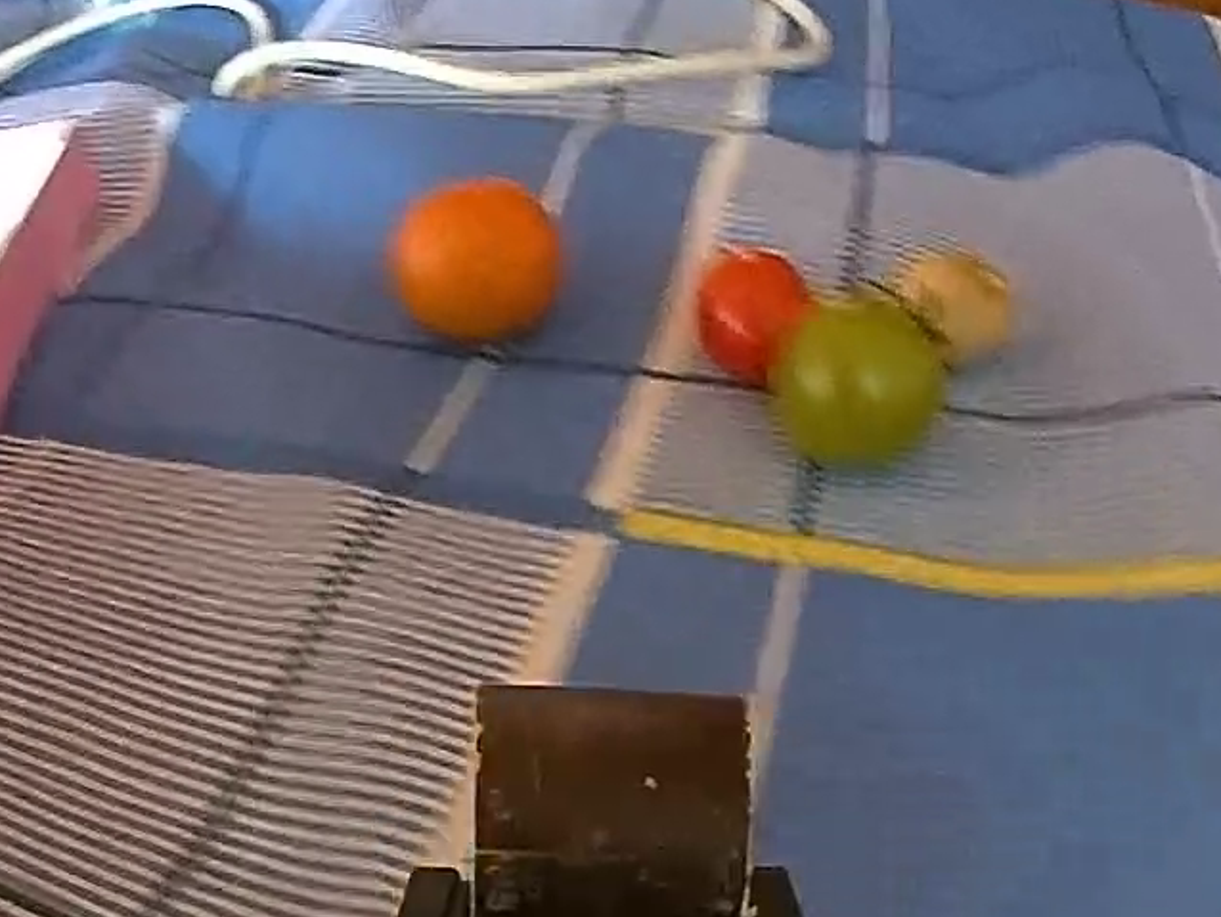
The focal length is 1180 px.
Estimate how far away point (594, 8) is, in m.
0.373
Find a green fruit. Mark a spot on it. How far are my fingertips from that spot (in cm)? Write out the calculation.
Where the fingertips would meet: at (601, 909), depth ≈ 12.9 cm
Green fruit: at (860, 378), depth ≈ 21.0 cm
Ahead = object depth − fingertip depth = 21.0 − 12.9 = 8.1 cm
Right of the fingertips ≈ 4.8 cm
Down from the fingertips ≈ -7.4 cm
Distance = √(ahead² + right² + down²) = √(8.1² + 4.8² + (-7.4)²) = 12.0 cm
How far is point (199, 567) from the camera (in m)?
0.220
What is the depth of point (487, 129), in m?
0.307
